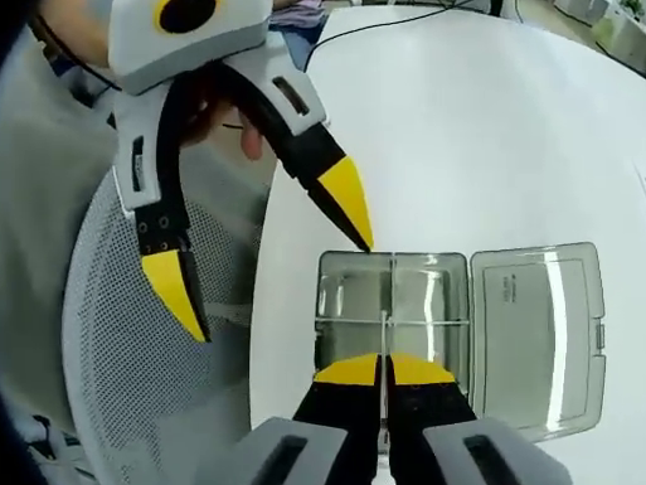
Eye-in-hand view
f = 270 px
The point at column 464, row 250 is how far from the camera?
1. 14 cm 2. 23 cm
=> 2. 23 cm
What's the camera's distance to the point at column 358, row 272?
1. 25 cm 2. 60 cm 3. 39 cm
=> 1. 25 cm
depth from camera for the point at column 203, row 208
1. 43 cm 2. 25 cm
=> 2. 25 cm
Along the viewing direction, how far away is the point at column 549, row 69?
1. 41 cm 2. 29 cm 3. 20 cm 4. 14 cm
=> 2. 29 cm
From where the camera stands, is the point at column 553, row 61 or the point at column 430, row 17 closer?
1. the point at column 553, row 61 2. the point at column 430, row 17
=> 1. the point at column 553, row 61
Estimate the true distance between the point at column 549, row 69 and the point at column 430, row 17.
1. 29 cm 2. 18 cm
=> 1. 29 cm
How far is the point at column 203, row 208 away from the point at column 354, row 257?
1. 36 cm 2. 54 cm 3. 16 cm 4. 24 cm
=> 3. 16 cm
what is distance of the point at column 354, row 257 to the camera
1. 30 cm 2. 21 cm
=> 2. 21 cm
